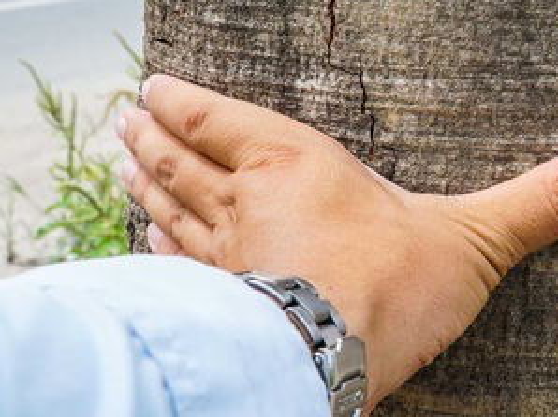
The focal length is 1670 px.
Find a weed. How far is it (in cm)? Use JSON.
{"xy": [77, 178], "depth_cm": 126.9}
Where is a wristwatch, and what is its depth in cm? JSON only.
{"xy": [324, 352], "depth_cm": 53.0}
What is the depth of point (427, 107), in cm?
62.6
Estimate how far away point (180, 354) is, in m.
0.485
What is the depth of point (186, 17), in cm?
66.1
